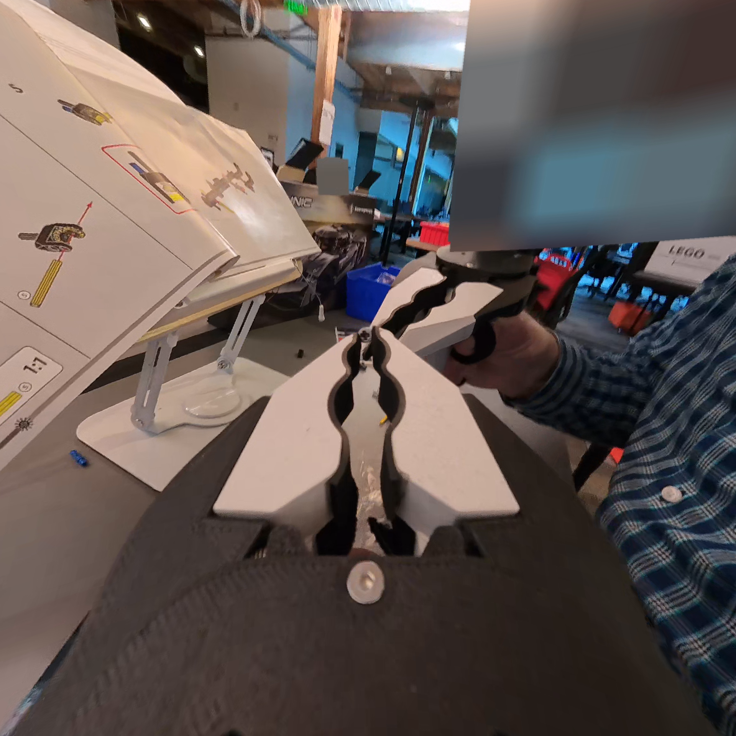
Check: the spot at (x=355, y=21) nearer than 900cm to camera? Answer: Yes
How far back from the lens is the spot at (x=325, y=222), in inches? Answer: 24.9in
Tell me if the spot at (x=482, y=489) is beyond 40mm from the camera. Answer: Yes
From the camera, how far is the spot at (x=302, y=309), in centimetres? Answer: 68.9cm
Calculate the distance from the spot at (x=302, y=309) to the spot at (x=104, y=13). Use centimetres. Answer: 721.8cm
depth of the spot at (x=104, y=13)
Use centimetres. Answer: 444.3cm
